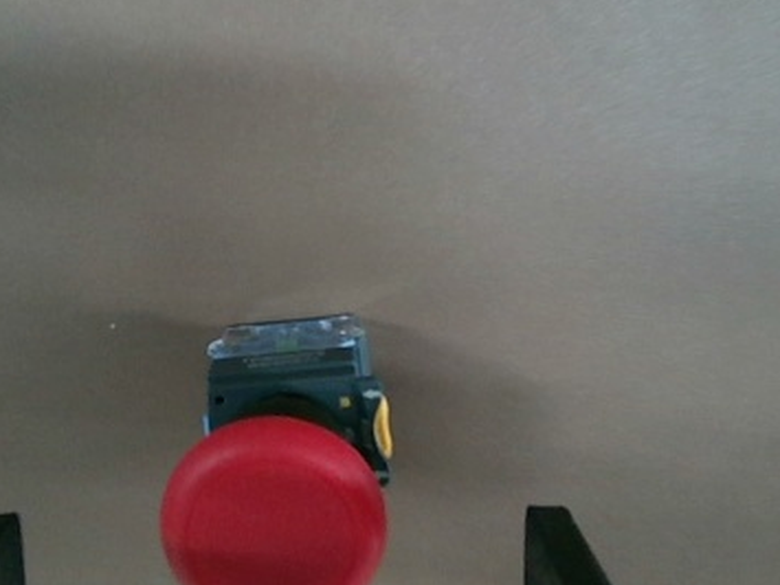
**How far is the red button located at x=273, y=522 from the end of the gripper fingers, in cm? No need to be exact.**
The distance from the fingertips to the red button located at x=273, y=522 is 3 centimetres.

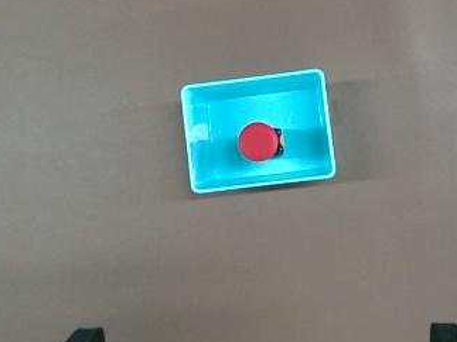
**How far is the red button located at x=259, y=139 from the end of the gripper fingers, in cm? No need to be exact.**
The distance from the fingertips to the red button located at x=259, y=139 is 37 centimetres.

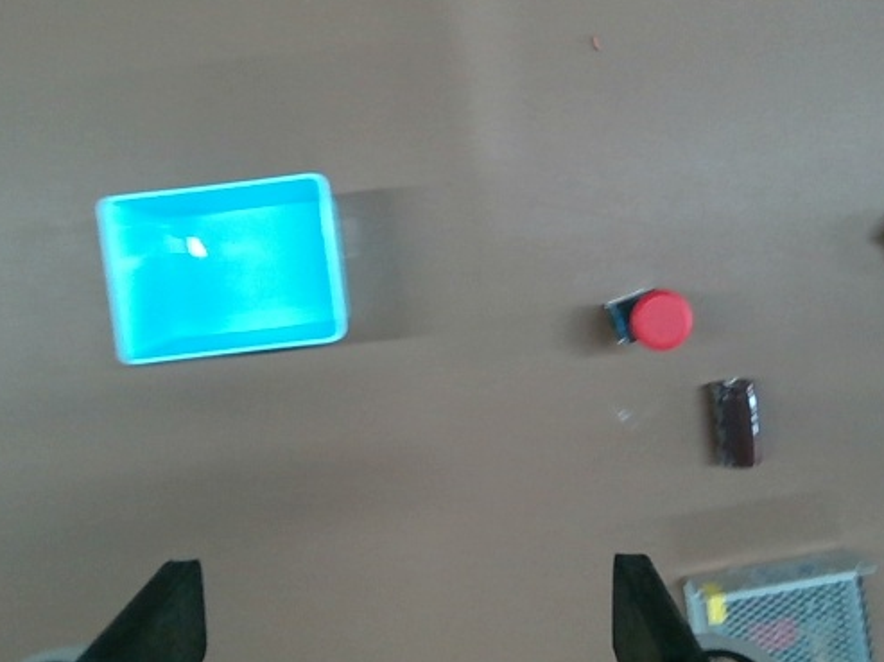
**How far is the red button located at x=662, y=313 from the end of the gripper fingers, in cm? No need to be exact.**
The distance from the fingertips to the red button located at x=662, y=313 is 31 centimetres.

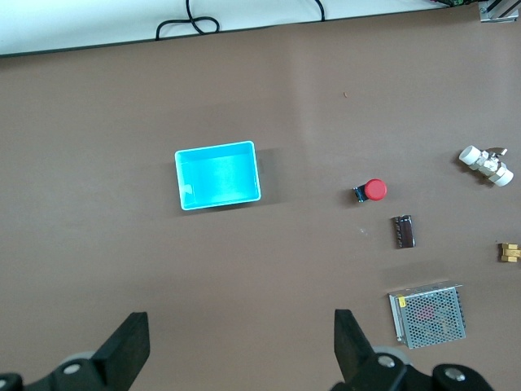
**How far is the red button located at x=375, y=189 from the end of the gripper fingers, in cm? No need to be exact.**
The distance from the fingertips to the red button located at x=375, y=189 is 45 centimetres.

